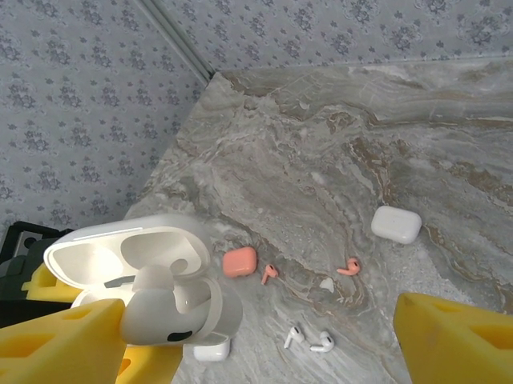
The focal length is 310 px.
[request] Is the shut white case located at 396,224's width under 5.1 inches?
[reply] Yes.
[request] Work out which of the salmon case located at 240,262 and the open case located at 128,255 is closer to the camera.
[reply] The open case.
